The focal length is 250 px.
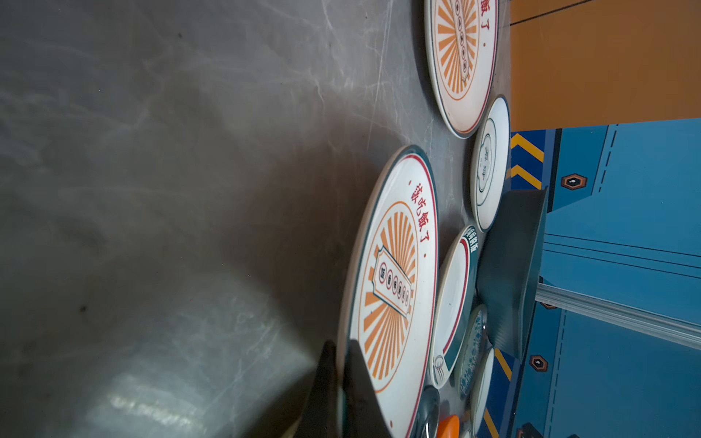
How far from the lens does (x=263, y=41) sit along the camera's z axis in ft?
0.343

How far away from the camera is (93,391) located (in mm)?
79

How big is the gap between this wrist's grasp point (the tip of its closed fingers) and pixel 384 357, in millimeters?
76

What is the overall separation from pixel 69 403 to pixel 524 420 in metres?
0.979

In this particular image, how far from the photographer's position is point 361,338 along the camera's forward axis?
12.5 cm

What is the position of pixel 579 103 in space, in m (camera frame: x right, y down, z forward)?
(0.442, -0.193, 0.455)

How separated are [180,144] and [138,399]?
8.8cm

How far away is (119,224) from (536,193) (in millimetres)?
565

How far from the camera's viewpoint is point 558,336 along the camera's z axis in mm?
767

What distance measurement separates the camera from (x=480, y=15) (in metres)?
0.267

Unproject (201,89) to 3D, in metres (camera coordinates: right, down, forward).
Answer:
(-0.051, -0.043, 0.090)

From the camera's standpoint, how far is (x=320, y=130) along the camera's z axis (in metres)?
0.133

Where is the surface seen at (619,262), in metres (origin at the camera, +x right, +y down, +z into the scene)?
(0.720, 0.115, 0.635)

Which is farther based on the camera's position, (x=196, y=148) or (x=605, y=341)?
(x=605, y=341)

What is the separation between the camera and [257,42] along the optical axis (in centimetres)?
10.3

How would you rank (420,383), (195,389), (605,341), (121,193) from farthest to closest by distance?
(605,341)
(420,383)
(195,389)
(121,193)

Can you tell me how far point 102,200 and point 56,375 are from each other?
1.97 inches

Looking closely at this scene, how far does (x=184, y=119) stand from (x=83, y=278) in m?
0.056

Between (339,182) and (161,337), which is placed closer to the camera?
(161,337)

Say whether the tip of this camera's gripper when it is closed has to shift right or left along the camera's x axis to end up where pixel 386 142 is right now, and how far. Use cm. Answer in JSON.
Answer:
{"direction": "right", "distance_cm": 3.4}

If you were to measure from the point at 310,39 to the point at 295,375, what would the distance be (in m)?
0.170

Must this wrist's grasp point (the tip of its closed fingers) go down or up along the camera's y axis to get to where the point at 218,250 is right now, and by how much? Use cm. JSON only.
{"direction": "up", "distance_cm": 3.7}

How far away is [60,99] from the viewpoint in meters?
0.066

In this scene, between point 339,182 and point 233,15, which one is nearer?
point 233,15

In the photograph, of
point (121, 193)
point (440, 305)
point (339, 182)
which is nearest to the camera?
point (121, 193)

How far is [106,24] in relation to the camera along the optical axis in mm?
71

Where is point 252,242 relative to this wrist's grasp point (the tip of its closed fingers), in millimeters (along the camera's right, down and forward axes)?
(-40, -39, 19)
